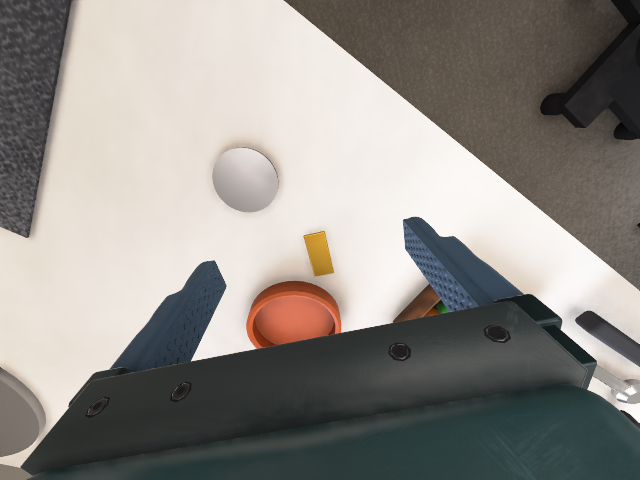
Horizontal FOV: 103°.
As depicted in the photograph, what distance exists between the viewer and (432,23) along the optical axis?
0.812 m

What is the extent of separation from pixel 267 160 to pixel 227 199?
6.2 centimetres

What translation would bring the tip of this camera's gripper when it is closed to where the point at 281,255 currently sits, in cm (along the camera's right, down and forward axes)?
(-4.2, 1.1, 16.4)

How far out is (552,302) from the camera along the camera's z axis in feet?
1.196

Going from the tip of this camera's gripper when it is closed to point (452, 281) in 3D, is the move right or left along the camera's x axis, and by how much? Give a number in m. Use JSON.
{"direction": "right", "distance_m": 0.055}

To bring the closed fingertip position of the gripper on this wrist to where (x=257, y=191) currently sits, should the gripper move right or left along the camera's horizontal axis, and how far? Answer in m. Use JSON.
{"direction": "left", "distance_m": 0.061}

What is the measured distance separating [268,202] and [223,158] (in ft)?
0.204

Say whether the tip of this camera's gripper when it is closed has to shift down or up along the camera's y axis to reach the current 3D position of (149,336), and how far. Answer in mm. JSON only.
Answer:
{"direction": "down", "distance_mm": 29}

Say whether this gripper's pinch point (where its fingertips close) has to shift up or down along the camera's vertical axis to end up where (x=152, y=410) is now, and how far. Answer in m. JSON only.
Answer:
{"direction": "down", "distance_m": 0.029}

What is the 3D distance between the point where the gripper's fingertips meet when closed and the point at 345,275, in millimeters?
188

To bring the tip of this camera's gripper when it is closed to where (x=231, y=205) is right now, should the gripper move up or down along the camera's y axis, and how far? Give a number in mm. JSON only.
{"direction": "up", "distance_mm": 46}

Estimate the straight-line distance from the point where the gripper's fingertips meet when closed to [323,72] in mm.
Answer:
181

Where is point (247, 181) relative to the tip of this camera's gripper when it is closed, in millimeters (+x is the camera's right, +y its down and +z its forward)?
(-71, -70, 118)

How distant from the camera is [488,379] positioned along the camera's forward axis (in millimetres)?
47

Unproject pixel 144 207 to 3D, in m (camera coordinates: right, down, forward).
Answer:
(-0.194, -0.036, 0.284)

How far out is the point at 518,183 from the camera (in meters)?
1.050

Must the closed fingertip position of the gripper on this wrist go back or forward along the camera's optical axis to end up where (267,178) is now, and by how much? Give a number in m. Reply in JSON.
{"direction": "forward", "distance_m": 0.117}

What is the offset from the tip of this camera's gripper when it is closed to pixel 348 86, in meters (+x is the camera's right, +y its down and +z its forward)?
(0.032, -0.152, 0.087)

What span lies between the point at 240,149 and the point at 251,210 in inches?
2.53

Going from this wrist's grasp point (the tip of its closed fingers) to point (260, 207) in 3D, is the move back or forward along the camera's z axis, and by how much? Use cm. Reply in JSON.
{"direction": "forward", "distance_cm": 13.1}
